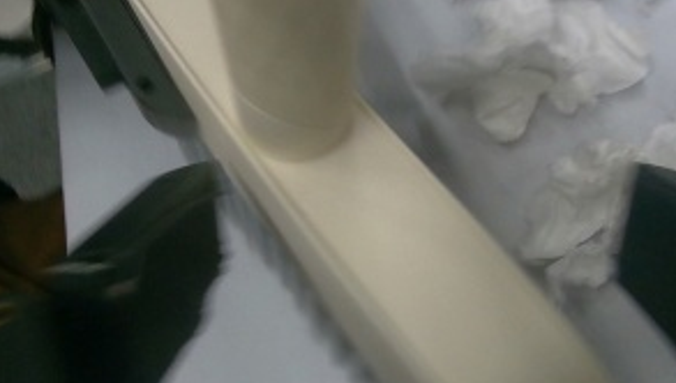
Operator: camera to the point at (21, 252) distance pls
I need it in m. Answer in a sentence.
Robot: Measured from the camera, the point at (21, 252) is 0.321 m away.
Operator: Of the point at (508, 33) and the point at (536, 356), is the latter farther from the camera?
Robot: no
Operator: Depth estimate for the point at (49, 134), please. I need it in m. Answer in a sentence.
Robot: The range from the camera to the point at (49, 134) is 1.132 m.
